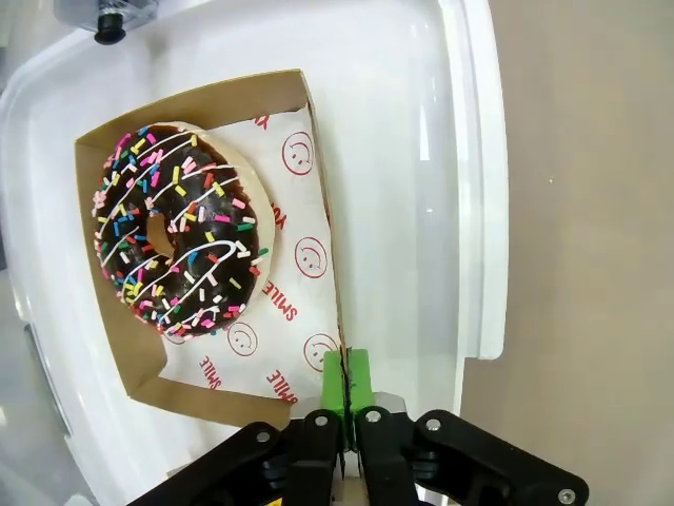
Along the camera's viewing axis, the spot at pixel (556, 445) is 17 cm out.
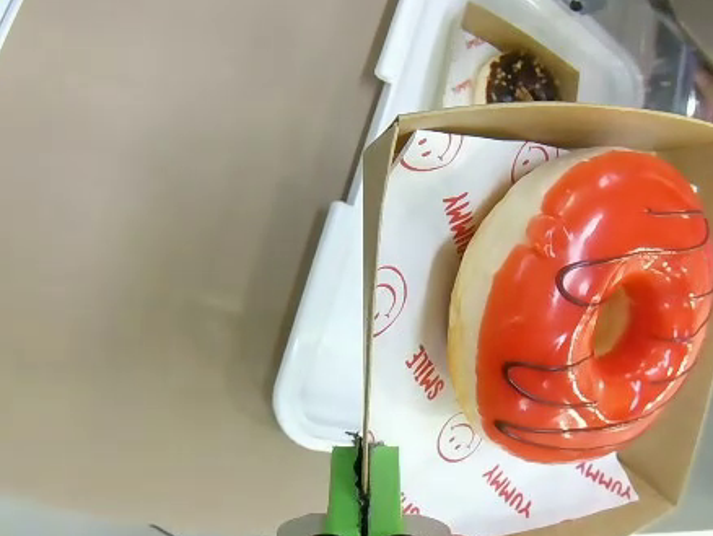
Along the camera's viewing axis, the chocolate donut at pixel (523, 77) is 48 cm out.
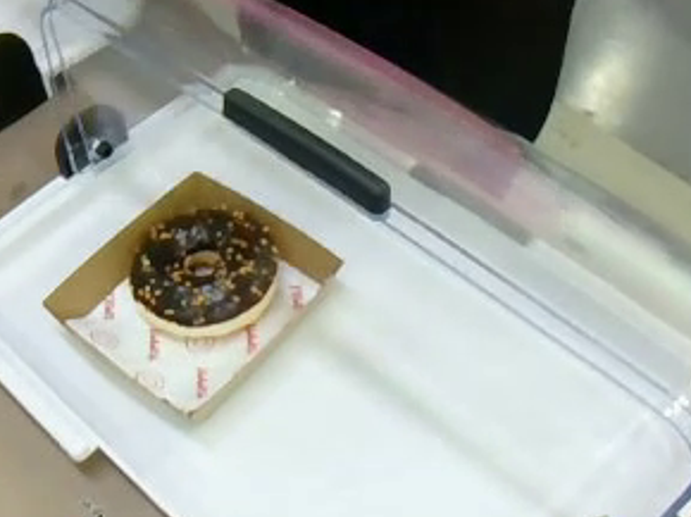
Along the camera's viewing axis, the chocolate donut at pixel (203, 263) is 54 cm out.
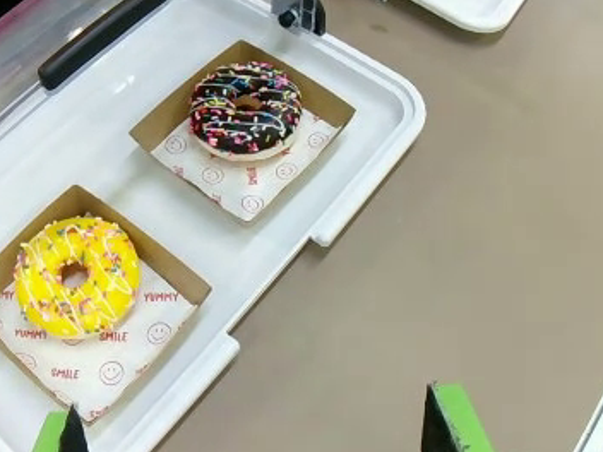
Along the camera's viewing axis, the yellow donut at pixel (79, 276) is 43 cm out.
